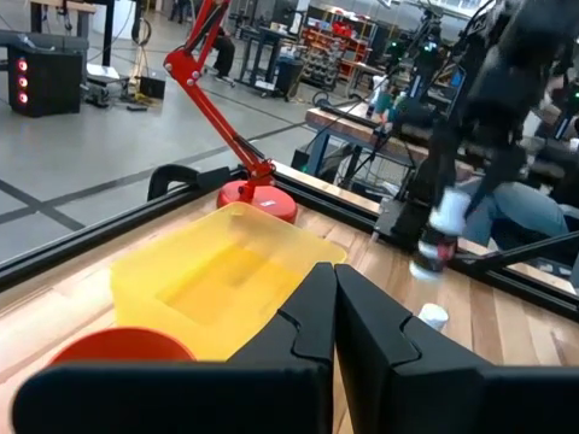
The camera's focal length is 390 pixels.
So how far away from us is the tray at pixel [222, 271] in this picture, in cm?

Approximately 53.5 cm.

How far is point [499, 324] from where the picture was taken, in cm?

Approximately 60.3 cm.

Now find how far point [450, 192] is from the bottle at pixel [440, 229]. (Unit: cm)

Approximately 4.0 cm.

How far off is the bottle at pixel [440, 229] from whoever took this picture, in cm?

Approximately 40.1 cm.

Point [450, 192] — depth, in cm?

Approximately 39.8 cm.

